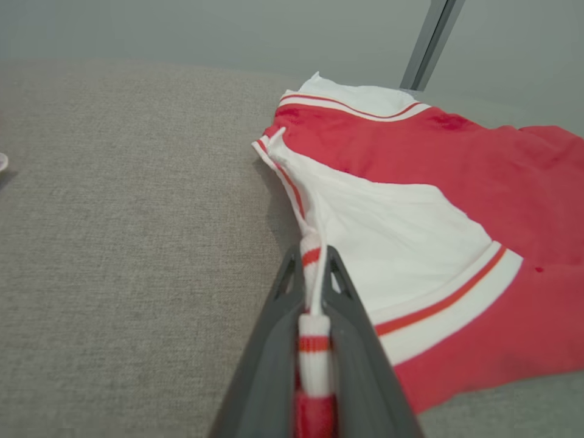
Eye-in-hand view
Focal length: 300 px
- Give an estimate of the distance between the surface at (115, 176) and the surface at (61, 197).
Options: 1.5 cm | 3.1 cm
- 3.1 cm
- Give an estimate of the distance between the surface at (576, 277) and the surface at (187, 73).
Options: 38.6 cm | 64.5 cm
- 38.6 cm
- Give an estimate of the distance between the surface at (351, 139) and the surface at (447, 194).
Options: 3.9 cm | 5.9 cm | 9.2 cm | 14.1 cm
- 9.2 cm
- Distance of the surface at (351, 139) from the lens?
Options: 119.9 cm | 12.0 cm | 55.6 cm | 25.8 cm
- 25.8 cm
